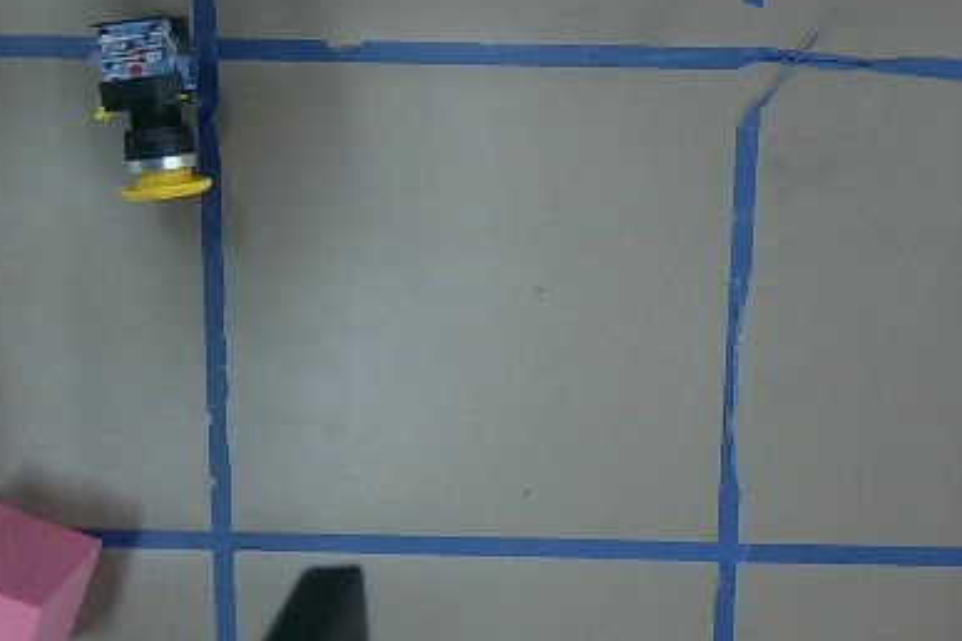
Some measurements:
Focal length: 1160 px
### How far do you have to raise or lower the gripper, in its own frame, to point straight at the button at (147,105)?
Up 51 millimeters

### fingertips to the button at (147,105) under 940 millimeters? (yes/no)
Yes

